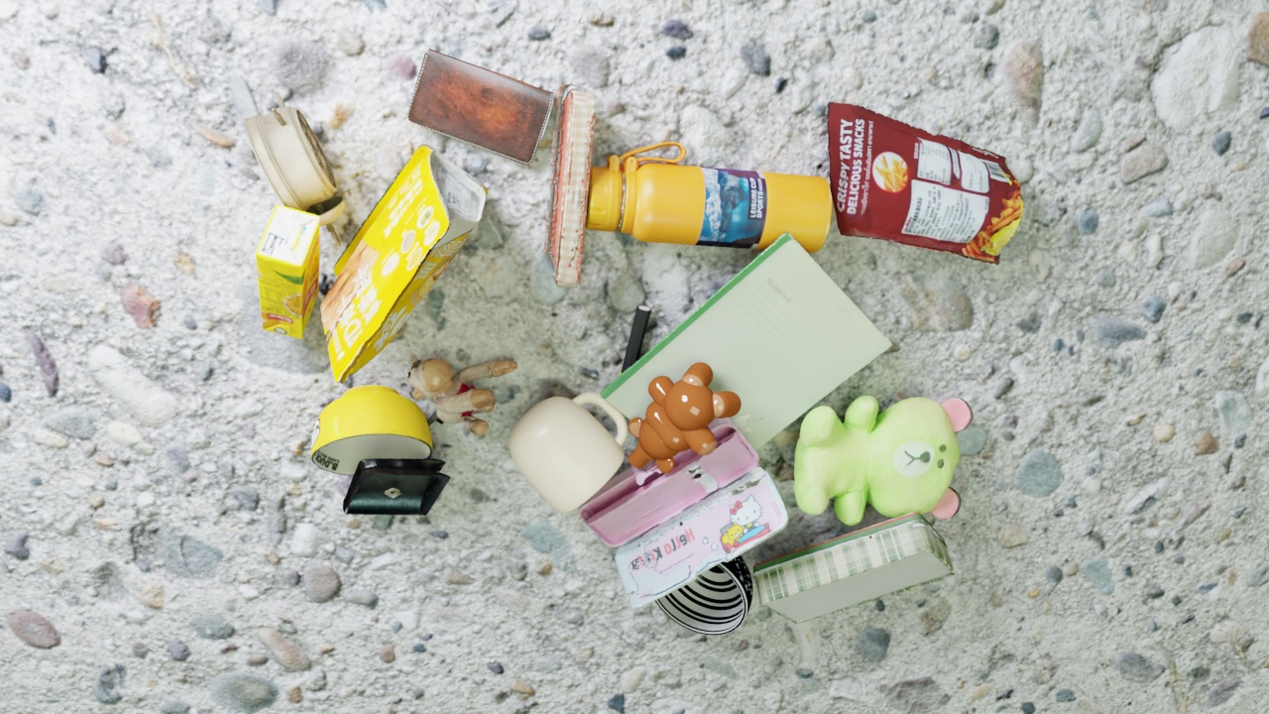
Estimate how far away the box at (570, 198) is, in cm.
86.2
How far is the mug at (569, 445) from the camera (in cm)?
94.9
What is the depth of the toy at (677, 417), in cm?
92.4
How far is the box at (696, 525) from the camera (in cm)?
98.0
